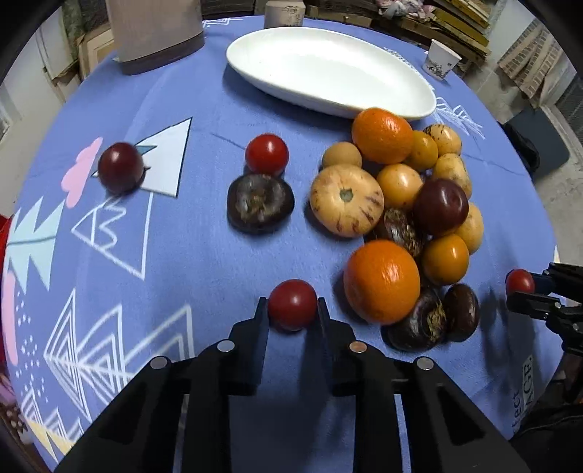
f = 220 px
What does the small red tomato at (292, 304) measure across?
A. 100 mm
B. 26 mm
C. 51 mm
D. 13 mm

B.

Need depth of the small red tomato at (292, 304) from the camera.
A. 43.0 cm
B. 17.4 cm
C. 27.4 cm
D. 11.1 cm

D.

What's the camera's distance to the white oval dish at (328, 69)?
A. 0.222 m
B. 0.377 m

A.

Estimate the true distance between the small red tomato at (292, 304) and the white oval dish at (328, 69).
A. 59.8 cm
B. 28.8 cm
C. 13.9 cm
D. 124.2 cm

B.

